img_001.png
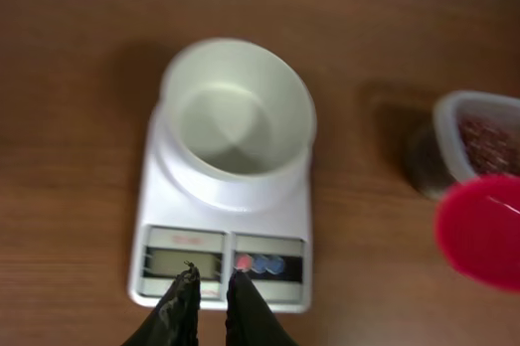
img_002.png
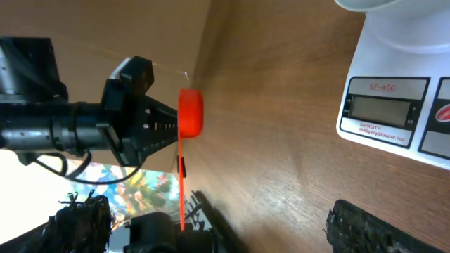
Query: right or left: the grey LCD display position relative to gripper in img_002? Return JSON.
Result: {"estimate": "right"}
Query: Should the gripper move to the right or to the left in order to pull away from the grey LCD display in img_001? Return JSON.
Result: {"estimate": "right"}
